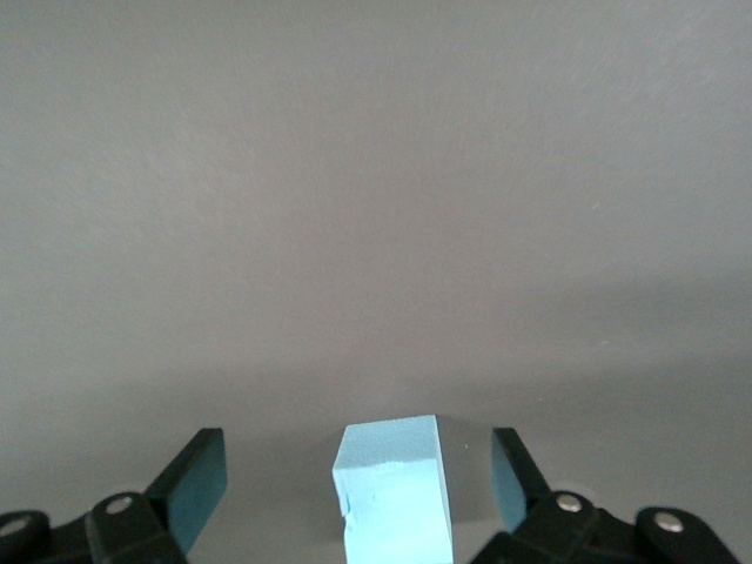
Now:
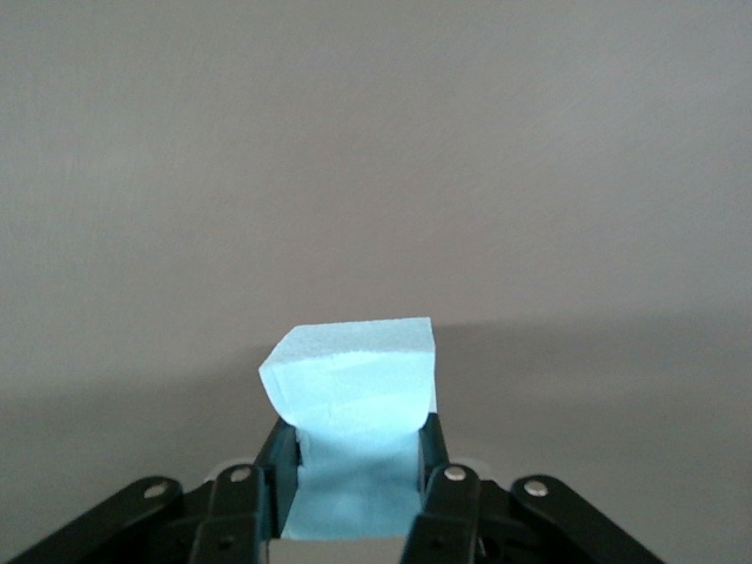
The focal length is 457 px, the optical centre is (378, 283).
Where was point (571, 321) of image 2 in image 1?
[690, 323]
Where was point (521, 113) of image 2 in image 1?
[627, 129]
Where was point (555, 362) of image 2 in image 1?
[676, 363]
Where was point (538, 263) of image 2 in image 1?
[654, 271]
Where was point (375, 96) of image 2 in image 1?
[486, 131]
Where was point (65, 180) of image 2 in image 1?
[216, 237]
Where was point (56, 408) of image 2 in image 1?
[226, 433]
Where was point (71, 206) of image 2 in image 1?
[223, 259]
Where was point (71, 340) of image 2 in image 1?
[232, 375]
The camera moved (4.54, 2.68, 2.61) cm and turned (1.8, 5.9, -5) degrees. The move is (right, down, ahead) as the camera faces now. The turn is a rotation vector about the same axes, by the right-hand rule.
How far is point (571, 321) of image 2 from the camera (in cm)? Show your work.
Match in image 1: (690, 323)
Lens distortion: small
Corrected for the turn = (690, 323) rotated by (-1.8, -5.9, 5) degrees = (622, 358)
Shift in x = 622 - 571 = 51 px
Pixels from centre = 622 - 378 = 244 px
Depth = (focal length * move right - pixels from centre * move ahead) / shift = (457 * 4.54 - 244 * 2.61) / 51 = (2074.78 - 636.84) / 51 = 1437.94 / 51 = 28.2 cm
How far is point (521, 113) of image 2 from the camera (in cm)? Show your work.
Match in image 1: (627, 129)
Lens distortion: small
Corrected for the turn = (627, 129) rotated by (-1.8, -5.9, 5) degrees = (578, 171)
Shift in y = 171 - 113 = 58 px
Pixels from centre = 171 - 283 = -112 px
Depth = (focal length * move down - pixels from centre * move ahead) / shift = (457 * 2.68 - (-112) * 2.61) / 58 = (1224.76 - (-292.32)) / 58 = 1517.08 / 58 = 26.2 cm
